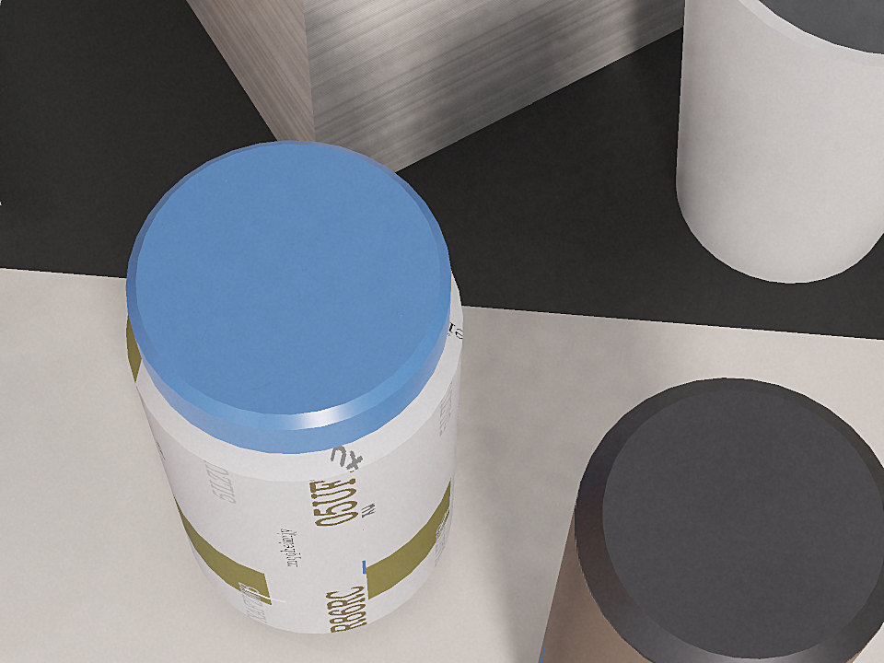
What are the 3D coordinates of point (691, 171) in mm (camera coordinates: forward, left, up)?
(439, -60, 39)

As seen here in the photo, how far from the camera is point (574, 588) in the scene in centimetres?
30.1

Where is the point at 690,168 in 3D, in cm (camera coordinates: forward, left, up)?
(43.9, -6.0, 3.9)

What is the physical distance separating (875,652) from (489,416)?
0.105 m

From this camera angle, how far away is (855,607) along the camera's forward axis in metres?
0.283

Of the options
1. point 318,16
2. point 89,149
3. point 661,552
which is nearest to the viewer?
point 661,552

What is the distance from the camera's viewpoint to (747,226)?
1.422 ft

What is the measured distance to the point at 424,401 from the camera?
0.329m

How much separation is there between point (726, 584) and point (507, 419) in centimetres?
16.0

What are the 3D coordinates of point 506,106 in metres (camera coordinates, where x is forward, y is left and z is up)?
(0.473, -0.017, 0.058)

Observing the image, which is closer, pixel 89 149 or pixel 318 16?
pixel 318 16

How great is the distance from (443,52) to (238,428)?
152 mm

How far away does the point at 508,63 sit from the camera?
0.455 metres

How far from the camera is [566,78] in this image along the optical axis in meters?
0.478

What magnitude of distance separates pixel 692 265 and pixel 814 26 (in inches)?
2.61

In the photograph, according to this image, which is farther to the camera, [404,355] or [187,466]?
[187,466]

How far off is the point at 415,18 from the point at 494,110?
62 mm

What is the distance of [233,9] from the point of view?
17.56 inches

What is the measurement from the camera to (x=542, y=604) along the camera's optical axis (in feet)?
1.381

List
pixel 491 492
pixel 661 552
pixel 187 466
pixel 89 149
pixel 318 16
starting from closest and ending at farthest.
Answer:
1. pixel 661 552
2. pixel 187 466
3. pixel 318 16
4. pixel 491 492
5. pixel 89 149

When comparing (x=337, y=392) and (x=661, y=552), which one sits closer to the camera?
(x=661, y=552)

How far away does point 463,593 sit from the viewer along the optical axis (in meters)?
0.422

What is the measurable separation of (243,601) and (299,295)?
11.0 centimetres
